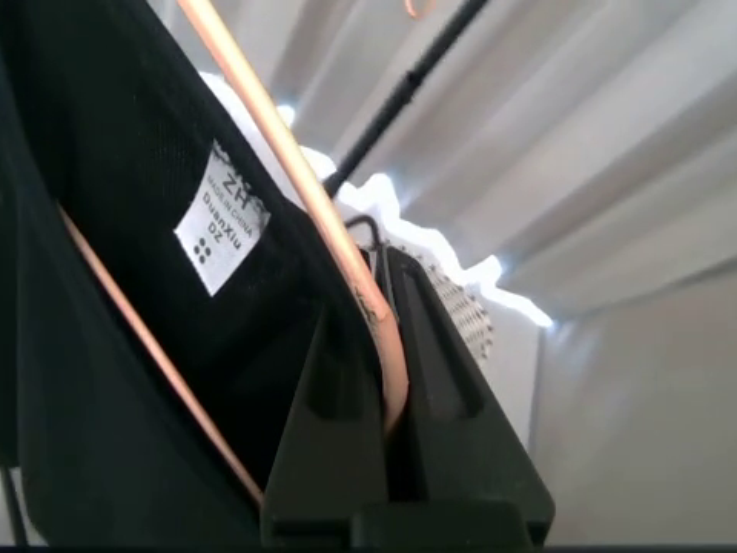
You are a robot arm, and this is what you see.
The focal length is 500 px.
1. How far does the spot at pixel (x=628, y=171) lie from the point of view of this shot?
About 1.15 m.
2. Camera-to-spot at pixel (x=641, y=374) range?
That's 1.31 m.
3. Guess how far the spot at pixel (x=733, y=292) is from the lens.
Around 1.24 m.
